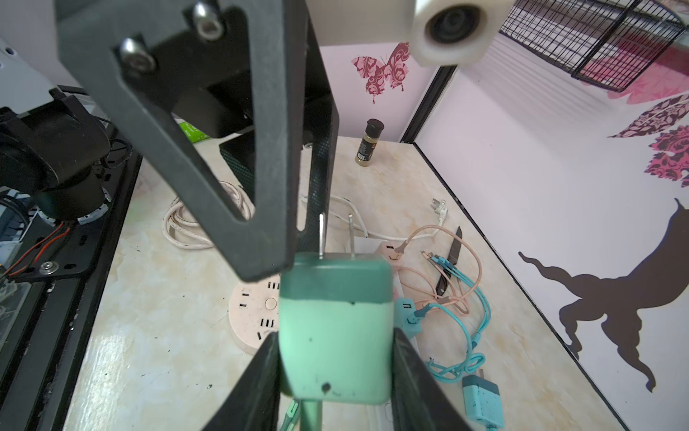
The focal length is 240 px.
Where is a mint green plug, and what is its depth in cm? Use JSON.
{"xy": [336, 291], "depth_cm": 8.5}
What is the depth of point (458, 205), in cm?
66.9
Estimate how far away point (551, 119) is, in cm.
49.5
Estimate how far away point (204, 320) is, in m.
0.304
